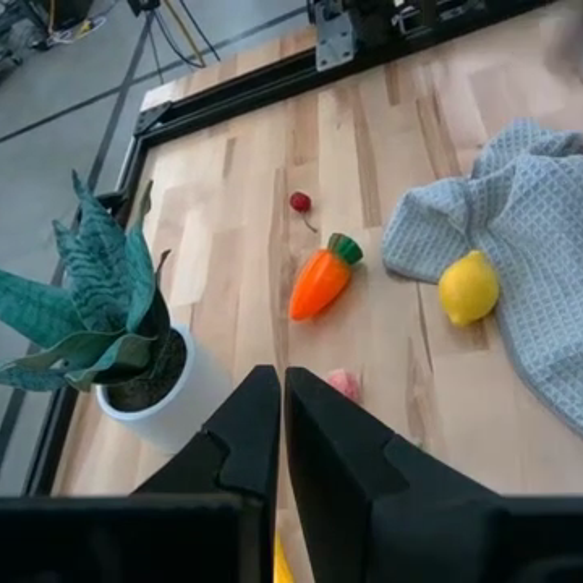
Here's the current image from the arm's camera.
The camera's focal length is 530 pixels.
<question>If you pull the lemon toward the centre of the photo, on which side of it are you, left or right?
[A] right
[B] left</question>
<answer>B</answer>
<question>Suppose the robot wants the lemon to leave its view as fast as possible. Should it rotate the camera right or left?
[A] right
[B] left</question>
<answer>B</answer>
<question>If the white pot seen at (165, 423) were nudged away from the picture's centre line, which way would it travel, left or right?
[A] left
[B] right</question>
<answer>A</answer>
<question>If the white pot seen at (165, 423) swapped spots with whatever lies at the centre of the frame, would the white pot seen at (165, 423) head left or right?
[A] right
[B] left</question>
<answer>A</answer>
